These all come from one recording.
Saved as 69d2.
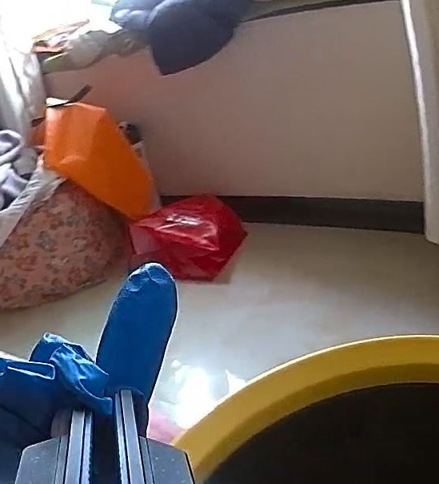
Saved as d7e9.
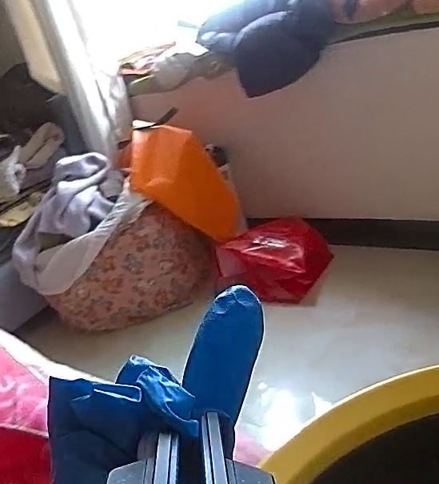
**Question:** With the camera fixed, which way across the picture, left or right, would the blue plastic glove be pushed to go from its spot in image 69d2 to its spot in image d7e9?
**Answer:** right

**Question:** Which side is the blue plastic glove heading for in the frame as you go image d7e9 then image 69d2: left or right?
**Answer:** left

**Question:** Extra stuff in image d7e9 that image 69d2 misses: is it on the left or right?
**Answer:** left

